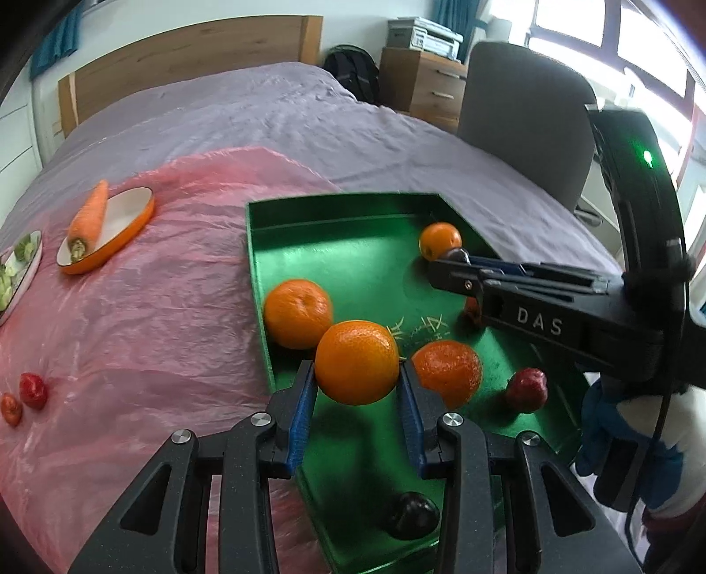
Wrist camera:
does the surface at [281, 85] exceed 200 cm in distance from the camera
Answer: No
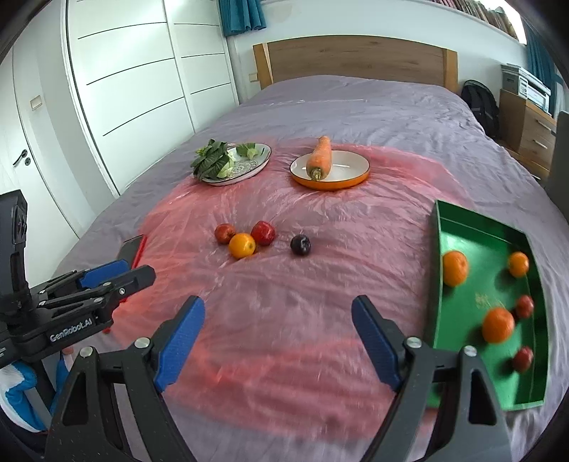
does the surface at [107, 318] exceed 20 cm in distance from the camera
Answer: No
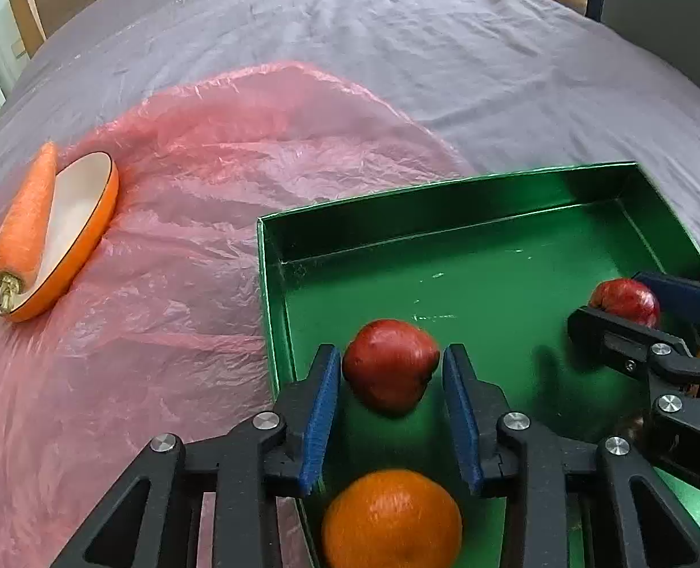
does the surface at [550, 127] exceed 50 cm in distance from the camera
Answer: No
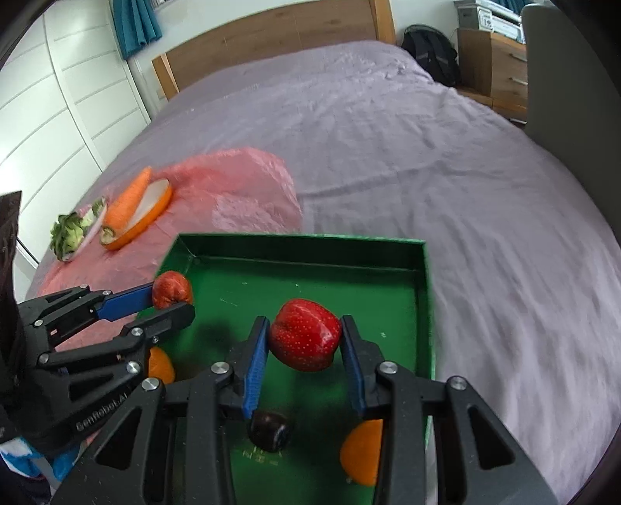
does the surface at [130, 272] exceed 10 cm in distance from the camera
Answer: Yes
